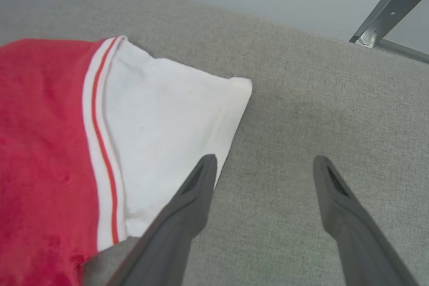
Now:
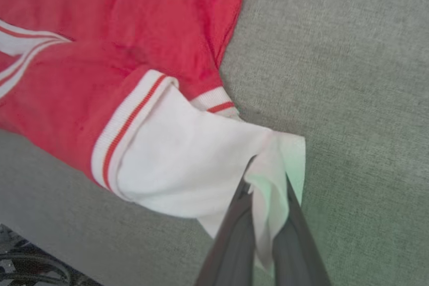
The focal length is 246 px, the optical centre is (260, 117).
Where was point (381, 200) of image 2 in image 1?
out of view
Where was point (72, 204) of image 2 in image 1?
out of view
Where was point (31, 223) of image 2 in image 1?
out of view
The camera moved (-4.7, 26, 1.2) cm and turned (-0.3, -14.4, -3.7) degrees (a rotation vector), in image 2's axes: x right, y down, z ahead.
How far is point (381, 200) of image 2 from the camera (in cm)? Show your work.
Match in image 1: out of view, so can't triangulate
Estimated depth ≈ 13.4 cm
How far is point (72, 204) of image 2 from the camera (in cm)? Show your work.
Match in image 1: out of view, so can't triangulate
Estimated depth ≈ 16.1 cm
